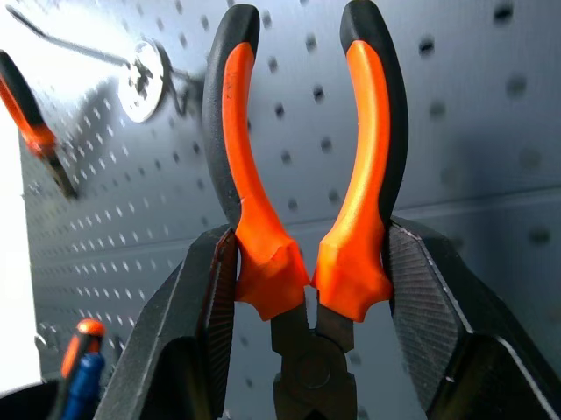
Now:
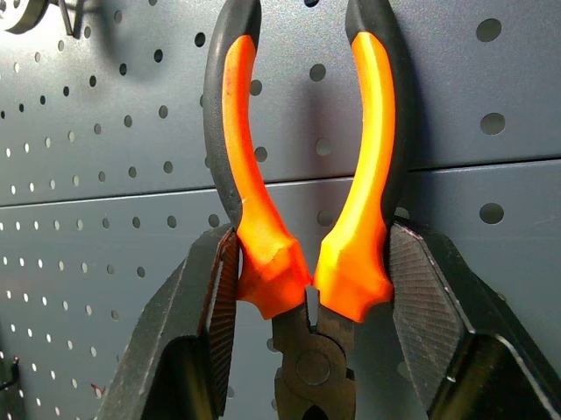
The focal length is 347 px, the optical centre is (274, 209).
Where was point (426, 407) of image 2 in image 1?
on the gripper
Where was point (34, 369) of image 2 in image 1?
hidden
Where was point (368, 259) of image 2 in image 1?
moved
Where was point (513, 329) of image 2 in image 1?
on the gripper
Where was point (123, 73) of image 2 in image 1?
hidden
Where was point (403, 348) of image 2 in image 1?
on the gripper
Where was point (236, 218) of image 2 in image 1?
on the gripper
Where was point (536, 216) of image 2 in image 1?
out of view
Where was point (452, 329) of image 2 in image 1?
on the gripper
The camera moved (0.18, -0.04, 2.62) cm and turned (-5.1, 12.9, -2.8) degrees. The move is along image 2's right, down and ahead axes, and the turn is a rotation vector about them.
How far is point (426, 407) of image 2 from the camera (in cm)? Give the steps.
Same point in image 1: it moves with the camera, so can't triangulate
Depth by eye ~ 6.7 cm
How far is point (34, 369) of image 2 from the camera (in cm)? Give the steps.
Same point in image 1: hidden, so can't triangulate
Depth by eye ~ 24.9 cm
